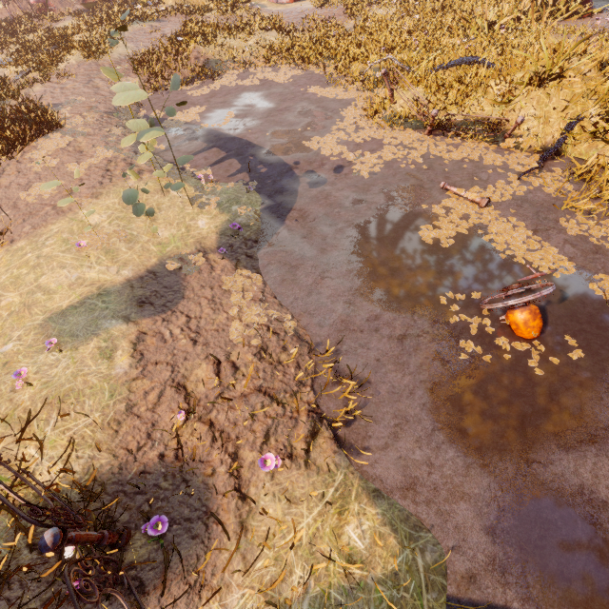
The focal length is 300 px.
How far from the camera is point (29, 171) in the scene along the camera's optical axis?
25.0 feet

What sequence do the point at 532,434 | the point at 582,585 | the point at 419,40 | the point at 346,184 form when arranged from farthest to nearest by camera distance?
the point at 419,40 > the point at 346,184 > the point at 532,434 > the point at 582,585

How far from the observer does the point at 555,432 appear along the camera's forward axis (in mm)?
3996

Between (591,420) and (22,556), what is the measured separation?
6730mm

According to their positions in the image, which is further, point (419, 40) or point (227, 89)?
point (419, 40)

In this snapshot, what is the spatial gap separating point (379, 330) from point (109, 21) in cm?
2130

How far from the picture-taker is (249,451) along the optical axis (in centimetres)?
380

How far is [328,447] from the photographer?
3951 millimetres

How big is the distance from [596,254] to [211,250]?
7468mm

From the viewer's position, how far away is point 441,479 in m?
3.74

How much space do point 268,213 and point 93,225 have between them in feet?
11.9

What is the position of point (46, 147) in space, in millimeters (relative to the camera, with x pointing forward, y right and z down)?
(8297, -7039, -4291)

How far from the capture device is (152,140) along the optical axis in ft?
19.3

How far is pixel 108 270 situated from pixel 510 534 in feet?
23.0

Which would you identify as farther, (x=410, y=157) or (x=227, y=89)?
(x=227, y=89)

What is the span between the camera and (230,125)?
9.80 m

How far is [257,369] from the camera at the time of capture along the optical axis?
4.52 meters

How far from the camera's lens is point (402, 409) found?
167 inches

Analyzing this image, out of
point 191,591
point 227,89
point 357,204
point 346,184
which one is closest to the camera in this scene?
point 191,591

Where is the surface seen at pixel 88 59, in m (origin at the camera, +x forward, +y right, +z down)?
(12.17, -8.62, -9.79)

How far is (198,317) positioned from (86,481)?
2.56m

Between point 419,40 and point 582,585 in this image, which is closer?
point 582,585

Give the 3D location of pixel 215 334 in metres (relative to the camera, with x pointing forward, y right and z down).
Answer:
(4.91, -1.44, 0.48)
